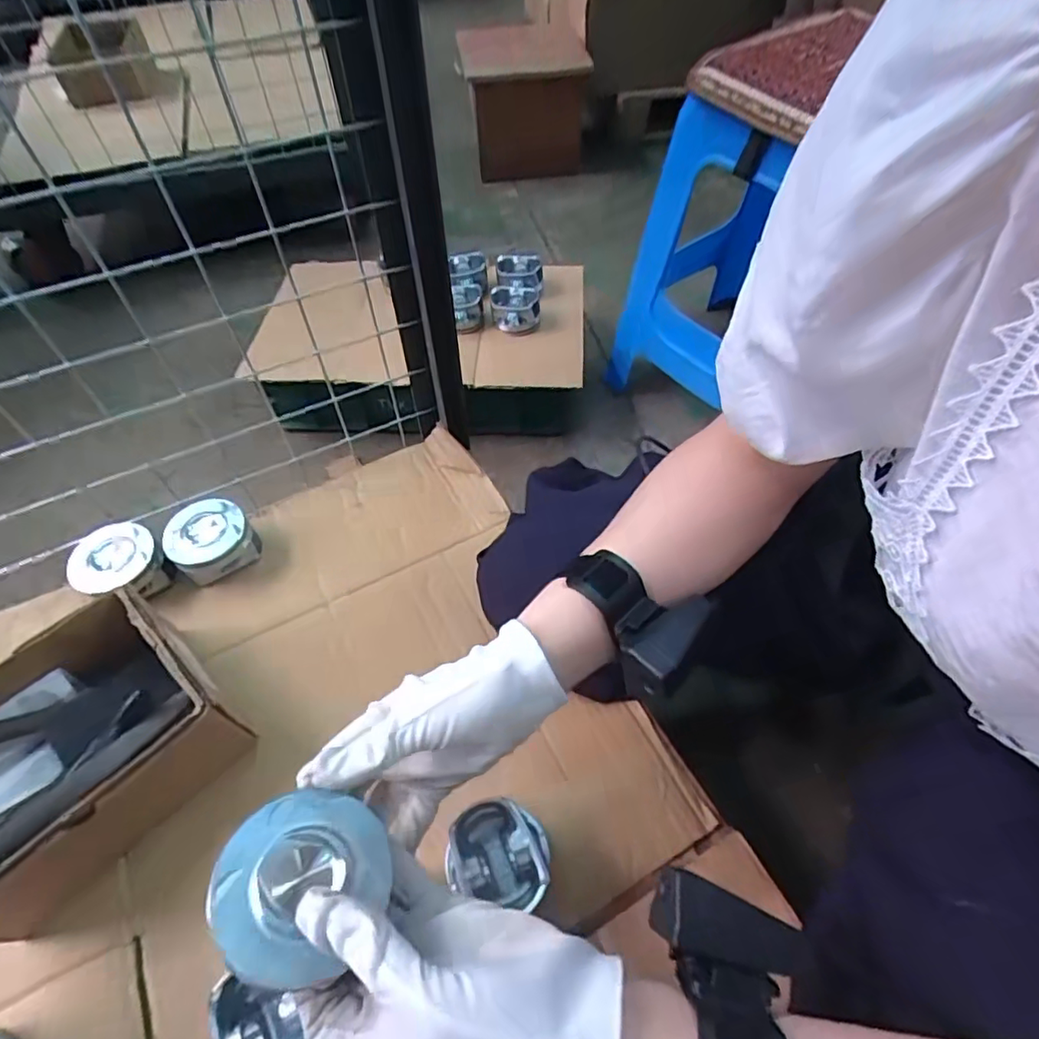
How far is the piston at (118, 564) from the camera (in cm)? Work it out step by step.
Edge pixels: (65, 577), (171, 577)
Actual size ~ 10.2 cm
Apparent size = 171 - 65 = 106 px
Focal length ~ 580 px
Depth = focal length * actual size / apparent size = 580 * 10.2 / 106 = 55.8 cm
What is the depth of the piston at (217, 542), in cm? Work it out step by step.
Edge pixels: (169, 561), (249, 520)
Actual size ~ 9.0 cm
Apparent size = sqrt((249 - 169)**2 + (561 - 520)**2) = 90 px
Depth = focal length * actual size / apparent size = 580 * 9.0 / 90 = 58.0 cm
